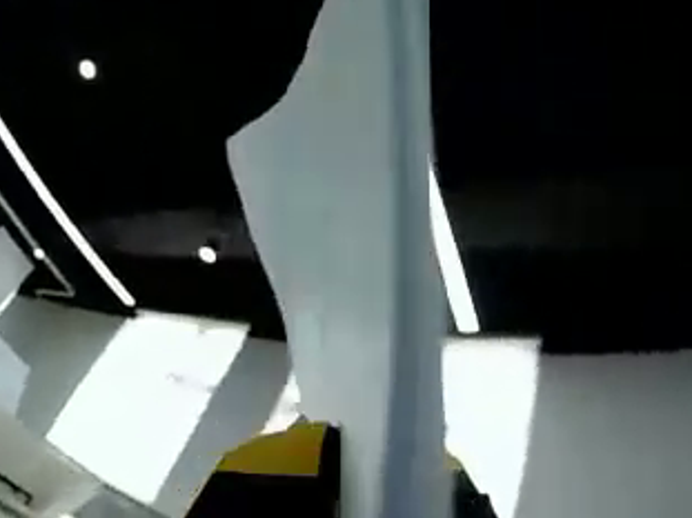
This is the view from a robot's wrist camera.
### How far is the point at (61, 307) from where the picture was taken, in m? Number only.
5.24

### distance camera the point at (532, 439)
Answer in m. Number only.
2.36

### How far away from the viewer does the point at (581, 194) sit, in m? Number only.
2.26

### Tell me how far into the scene the point at (463, 183) sits, measured from the camera. Answer in m. Number only.
2.46

### Is it the case that the point at (70, 272) is closer to the camera than the point at (43, 187)? Answer yes or no.
no

### The point at (43, 187) from the point at (463, 183), distance, in m? Number only.
3.47

### What's the distance to the point at (143, 314) from the camera position, in m? Number only.
4.61

